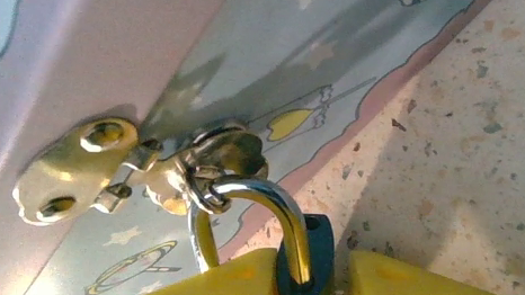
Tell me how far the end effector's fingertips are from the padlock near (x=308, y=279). roughly 1.5 cm
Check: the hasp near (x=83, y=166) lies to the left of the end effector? Yep.
